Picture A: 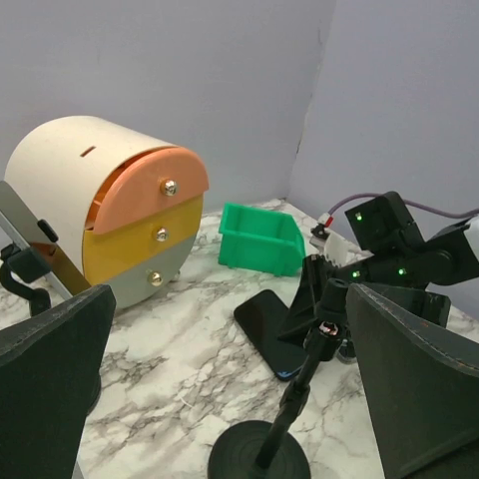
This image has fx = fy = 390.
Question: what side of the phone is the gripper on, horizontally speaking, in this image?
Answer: right

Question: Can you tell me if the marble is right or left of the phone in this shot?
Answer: right

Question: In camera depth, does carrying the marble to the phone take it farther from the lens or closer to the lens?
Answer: closer

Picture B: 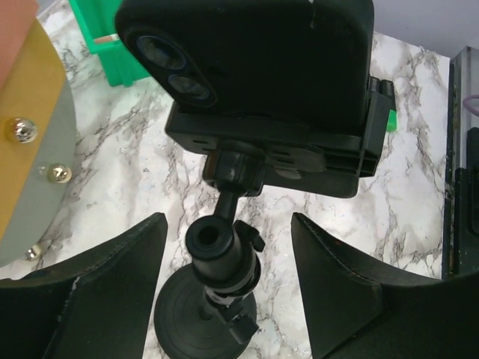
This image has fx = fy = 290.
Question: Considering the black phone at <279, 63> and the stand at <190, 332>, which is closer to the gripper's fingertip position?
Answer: the black phone

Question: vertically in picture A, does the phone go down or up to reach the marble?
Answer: down

